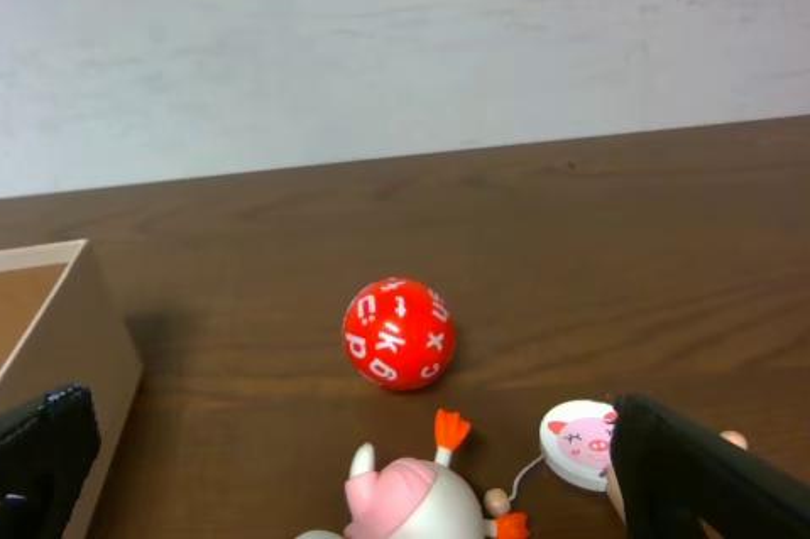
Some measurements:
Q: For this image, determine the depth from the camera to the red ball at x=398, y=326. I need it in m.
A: 0.283 m, roughly.
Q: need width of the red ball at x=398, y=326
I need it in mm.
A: Around 58 mm, I'd say.
